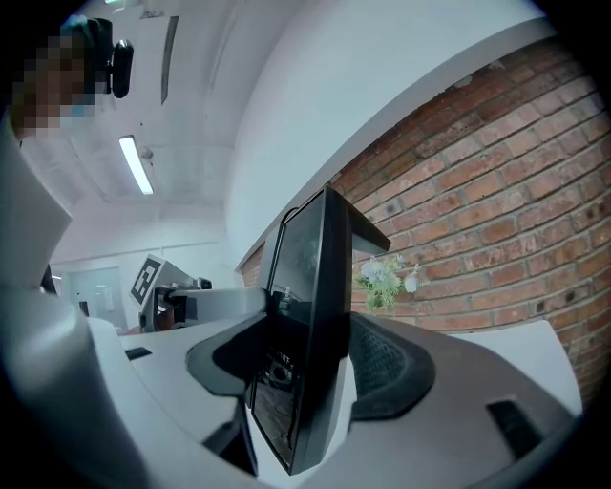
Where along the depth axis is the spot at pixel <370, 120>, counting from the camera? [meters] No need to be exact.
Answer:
0.32 metres
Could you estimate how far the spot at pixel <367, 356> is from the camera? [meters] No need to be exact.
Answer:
0.07 metres
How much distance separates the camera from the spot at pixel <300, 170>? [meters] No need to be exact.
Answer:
0.61 metres
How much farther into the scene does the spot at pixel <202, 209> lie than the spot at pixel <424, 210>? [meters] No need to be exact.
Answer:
2.67 metres
